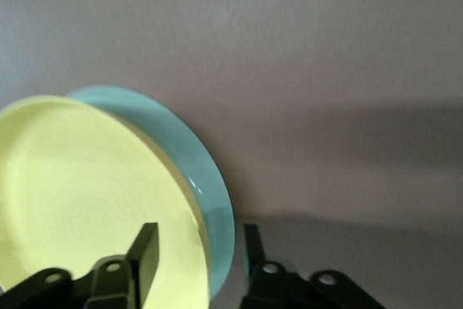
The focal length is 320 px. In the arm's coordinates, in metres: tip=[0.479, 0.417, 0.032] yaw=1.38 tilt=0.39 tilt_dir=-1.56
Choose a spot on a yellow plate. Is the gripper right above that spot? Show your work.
Yellow plate: at (68, 185)
Spot straight below the gripper: (202, 242)
Error right in the picture: about -0.106 m
Error up in the picture: about 0.011 m
Picture right, in the arm's axes = (cos(yaw), sin(yaw)) = (cos(1.38), sin(1.38)) = (0.190, 0.982)
Picture up, in the arm's axes = (-sin(yaw), cos(yaw)) = (-0.982, 0.190)
Move = error right * picture right + error up * picture up = -0.106 * (0.190, 0.982) + 0.011 * (-0.982, 0.190) = (-0.031, -0.102) m
Goal = tip + move = (0.479, 0.417) + (-0.031, -0.102) = (0.448, 0.315) m
Length of the move = sqrt((-0.031)^2 + (-0.102)^2) = 0.107 m
Lined up (within 0.02 m)? 0.107 >= 0.02, so no
